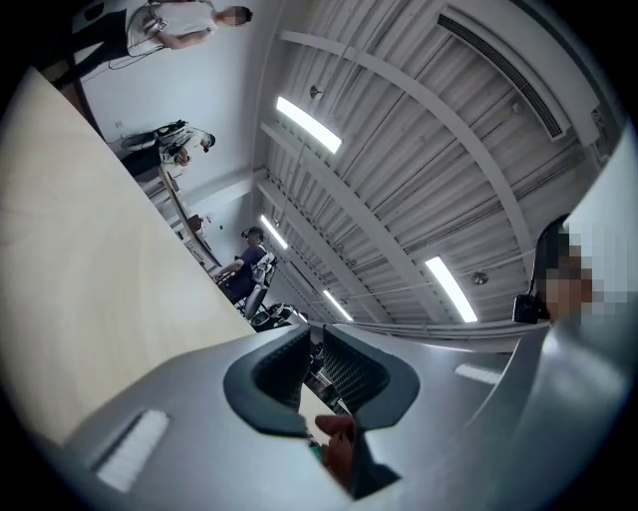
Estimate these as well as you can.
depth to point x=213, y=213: 364 centimeters
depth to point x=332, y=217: 314 centimeters
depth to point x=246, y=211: 472 centimeters
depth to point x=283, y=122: 242 centimeters
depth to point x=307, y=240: 368 centimeters
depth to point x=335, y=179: 242 centimeters
